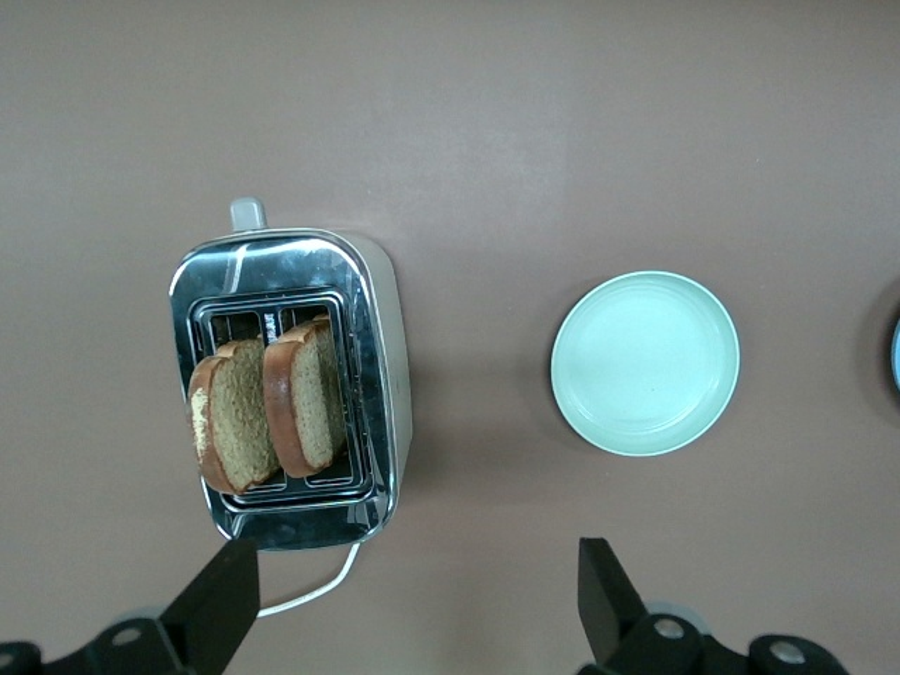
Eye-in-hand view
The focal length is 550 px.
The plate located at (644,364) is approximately 20 centimeters in width.
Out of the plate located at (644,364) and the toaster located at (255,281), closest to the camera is the toaster.
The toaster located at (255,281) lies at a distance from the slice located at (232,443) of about 12 centimeters.
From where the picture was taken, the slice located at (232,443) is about 38 centimeters away.
